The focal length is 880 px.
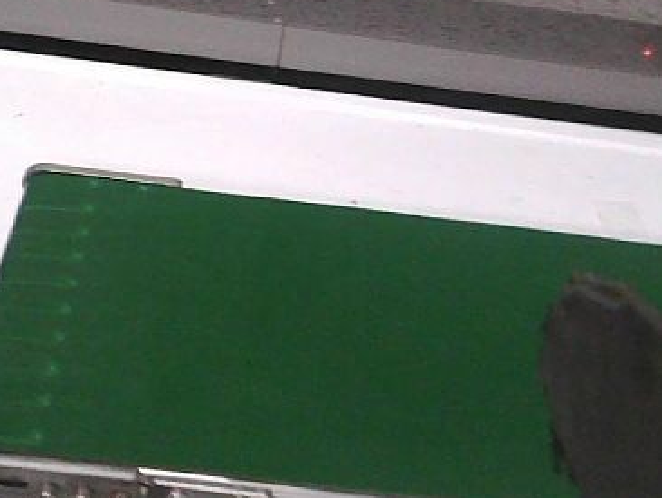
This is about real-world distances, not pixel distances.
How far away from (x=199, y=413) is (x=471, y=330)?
0.13m

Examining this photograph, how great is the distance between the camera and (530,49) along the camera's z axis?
597 millimetres

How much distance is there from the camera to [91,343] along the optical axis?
38.3cm

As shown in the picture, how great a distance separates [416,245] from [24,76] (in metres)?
0.30

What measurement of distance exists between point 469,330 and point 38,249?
203 mm

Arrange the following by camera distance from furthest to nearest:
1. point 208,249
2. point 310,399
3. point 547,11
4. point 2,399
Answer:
point 547,11 → point 208,249 → point 310,399 → point 2,399

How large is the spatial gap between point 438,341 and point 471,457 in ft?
0.18

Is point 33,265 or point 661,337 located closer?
point 661,337

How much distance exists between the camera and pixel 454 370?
1.345 feet

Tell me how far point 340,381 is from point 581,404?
0.29 meters

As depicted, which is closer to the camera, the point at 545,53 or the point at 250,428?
the point at 250,428

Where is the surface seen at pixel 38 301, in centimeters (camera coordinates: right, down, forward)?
(-12.9, 2.4, 39.1)

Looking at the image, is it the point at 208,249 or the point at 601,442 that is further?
the point at 208,249

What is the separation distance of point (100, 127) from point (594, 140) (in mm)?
343

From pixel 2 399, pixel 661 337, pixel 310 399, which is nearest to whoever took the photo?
pixel 661 337

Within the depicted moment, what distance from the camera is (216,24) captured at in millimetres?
583

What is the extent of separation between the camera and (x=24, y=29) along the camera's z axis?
0.59 metres

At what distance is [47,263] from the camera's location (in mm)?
403

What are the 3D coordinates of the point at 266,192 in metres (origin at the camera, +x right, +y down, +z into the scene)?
(-0.040, -0.035, 0.552)

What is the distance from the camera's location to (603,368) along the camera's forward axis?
0.326ft

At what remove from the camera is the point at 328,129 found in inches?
23.58

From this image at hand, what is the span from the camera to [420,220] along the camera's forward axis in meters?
0.46

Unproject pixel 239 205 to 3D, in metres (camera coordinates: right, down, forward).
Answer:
(-0.046, -0.022, 0.446)
